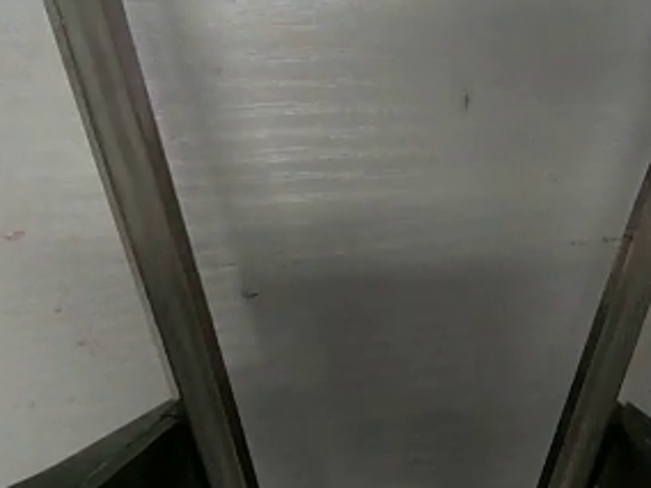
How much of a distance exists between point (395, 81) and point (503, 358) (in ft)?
0.163

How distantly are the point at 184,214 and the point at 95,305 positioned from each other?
0.023 m

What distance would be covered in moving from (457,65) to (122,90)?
0.049 m

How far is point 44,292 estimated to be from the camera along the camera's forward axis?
0.517ft

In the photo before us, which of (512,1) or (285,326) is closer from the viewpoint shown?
(512,1)

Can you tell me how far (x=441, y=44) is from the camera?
137 mm

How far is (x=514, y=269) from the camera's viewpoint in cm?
14.6

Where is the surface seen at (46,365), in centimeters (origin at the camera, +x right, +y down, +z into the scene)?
(-4.8, 2.1, 16.2)

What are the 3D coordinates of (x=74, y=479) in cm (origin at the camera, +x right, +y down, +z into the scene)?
(-3.0, 2.8, 10.9)

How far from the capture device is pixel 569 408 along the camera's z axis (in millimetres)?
153

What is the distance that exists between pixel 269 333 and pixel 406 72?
5.0 cm

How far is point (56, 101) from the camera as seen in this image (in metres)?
0.148

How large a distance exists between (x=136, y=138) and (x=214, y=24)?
21 mm

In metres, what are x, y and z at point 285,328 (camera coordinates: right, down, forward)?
(-0.007, 0.015, 0.155)

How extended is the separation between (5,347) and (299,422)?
0.171 feet

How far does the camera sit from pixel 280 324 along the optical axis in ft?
0.507

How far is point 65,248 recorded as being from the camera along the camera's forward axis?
155 millimetres

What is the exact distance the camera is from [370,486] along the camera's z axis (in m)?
0.162

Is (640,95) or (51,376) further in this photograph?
(51,376)

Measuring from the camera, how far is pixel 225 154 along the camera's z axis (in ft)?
0.481
